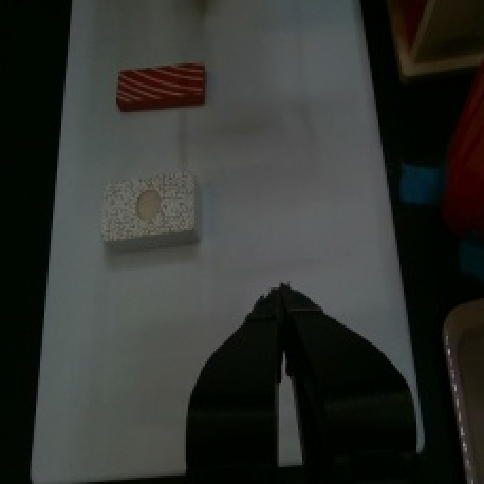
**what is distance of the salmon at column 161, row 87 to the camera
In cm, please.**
Approx. 27.3cm

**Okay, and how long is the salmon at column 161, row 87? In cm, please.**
Approx. 7.4cm

